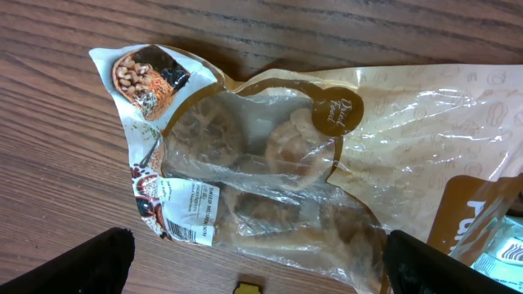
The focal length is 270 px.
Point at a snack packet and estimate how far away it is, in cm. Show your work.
Position in the image: (291, 162)
Edges: (298, 267), (309, 73)
Size in the image = √((309 - 298)² + (267 - 73)²) = 194 px
Real size ≈ 10.0 cm
Distance = focal length × real size / size in the image = 270 × 10.0 / 194 = 13.9 cm
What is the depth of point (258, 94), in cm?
12.9
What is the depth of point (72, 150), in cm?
18.0
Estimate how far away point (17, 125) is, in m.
0.176
